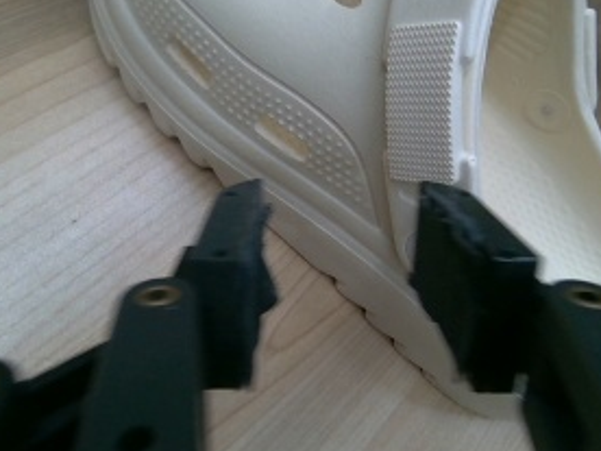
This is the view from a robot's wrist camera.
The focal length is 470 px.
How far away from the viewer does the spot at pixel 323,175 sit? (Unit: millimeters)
127 millimeters
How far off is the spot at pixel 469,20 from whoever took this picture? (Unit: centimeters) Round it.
9 centimeters
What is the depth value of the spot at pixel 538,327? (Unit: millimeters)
74 millimeters
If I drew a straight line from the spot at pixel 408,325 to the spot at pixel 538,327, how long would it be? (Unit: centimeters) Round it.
9 centimeters
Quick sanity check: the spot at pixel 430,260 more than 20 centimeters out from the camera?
No
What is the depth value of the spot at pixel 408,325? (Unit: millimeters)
159 millimeters
